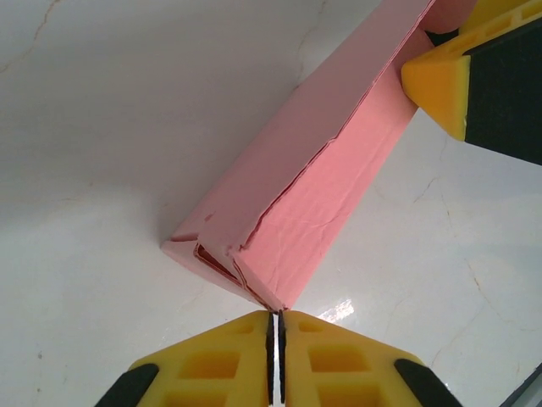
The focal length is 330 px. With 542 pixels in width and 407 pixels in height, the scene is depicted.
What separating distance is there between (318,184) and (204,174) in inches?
4.81

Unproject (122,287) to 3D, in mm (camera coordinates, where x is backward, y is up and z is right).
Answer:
(-187, -48, -84)

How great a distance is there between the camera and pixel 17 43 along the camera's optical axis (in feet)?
0.575

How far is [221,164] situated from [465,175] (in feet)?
0.801

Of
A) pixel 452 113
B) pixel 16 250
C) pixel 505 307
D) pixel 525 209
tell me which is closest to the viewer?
pixel 452 113

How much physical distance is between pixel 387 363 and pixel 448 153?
0.988 feet

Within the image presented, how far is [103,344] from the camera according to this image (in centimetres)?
18.1

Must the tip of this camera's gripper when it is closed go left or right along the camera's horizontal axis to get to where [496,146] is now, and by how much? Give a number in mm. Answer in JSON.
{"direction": "right", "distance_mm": 88}

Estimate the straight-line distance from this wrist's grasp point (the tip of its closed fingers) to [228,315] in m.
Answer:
0.128

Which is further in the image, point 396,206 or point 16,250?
point 396,206

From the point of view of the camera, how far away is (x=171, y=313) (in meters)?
0.198

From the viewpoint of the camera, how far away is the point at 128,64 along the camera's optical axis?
0.198m

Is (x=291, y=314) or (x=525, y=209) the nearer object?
(x=291, y=314)

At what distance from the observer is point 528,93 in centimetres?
11.3

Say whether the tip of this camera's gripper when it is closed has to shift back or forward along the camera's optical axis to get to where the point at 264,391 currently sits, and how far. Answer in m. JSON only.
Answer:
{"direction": "back", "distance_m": 0.038}

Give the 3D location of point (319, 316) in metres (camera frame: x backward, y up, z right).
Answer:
(-0.240, -0.082, 0.035)

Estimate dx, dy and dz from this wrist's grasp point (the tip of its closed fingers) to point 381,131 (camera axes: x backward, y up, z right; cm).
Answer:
(-3.7, 6.3, 4.2)

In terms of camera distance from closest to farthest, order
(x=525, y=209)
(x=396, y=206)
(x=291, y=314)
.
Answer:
1. (x=291, y=314)
2. (x=396, y=206)
3. (x=525, y=209)

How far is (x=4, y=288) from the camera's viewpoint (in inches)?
6.49

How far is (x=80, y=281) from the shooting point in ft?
0.587

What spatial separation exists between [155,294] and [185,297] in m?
0.018

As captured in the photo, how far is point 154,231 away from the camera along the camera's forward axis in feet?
0.648

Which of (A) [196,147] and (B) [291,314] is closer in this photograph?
(B) [291,314]

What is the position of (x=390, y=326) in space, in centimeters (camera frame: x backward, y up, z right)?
(-26.7, -10.0, 9.6)

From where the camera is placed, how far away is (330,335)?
74 mm

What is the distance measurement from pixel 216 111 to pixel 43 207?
114 millimetres

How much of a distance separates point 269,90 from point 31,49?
14.2 centimetres
